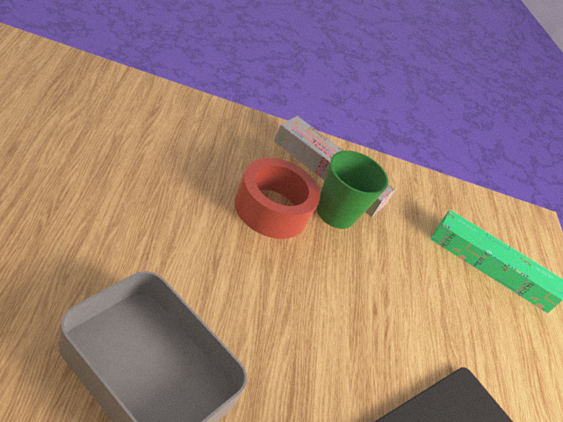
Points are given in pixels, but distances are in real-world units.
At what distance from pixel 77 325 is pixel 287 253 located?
0.940 feet

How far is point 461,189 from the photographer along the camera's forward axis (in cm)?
100.8

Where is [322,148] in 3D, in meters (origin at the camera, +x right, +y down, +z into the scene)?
(0.062, -0.095, 0.899)

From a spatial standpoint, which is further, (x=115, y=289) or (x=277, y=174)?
(x=277, y=174)

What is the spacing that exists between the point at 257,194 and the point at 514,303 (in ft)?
1.328

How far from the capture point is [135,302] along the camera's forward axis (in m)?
0.644

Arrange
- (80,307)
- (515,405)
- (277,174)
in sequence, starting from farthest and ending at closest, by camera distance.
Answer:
(277,174) > (515,405) > (80,307)

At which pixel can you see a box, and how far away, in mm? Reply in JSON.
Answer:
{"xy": [500, 261], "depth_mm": 853}

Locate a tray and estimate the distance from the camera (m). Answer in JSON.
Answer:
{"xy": [151, 364], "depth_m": 0.600}

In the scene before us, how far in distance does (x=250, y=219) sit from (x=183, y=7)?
216.5 centimetres

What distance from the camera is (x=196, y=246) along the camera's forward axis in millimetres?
731

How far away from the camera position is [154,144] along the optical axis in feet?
2.740

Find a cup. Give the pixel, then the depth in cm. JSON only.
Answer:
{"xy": [345, 199], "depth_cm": 79.0}

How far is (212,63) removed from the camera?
8.005 feet

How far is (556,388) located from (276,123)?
0.555 metres

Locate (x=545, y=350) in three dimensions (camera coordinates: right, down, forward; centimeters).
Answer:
(35.7, 18.9, 80.8)

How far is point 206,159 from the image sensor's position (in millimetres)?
850

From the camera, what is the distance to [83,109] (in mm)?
837

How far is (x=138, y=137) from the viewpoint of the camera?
0.834m
